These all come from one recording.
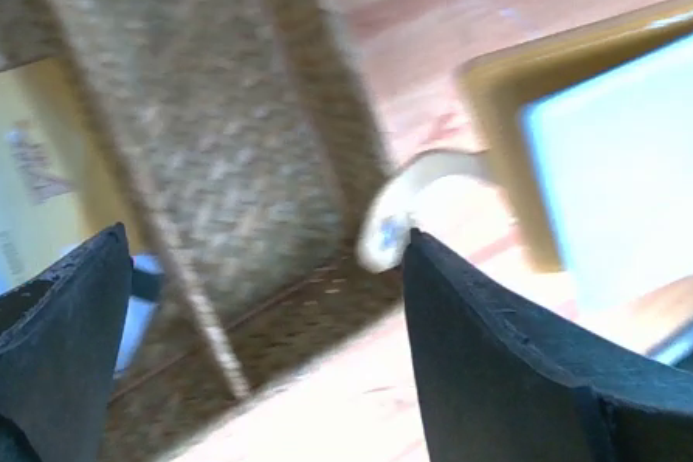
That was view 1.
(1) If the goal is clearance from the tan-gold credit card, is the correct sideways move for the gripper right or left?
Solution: right
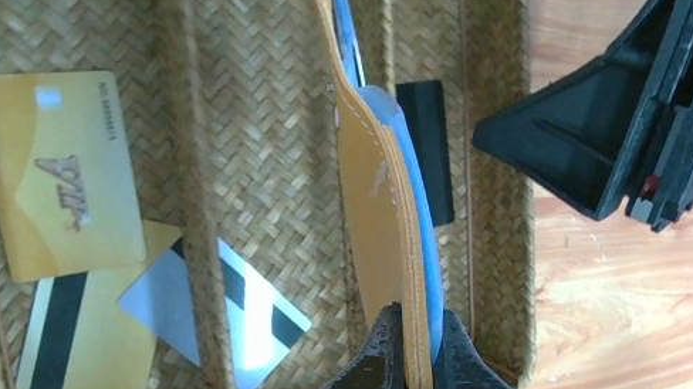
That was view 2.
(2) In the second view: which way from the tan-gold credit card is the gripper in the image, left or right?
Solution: right
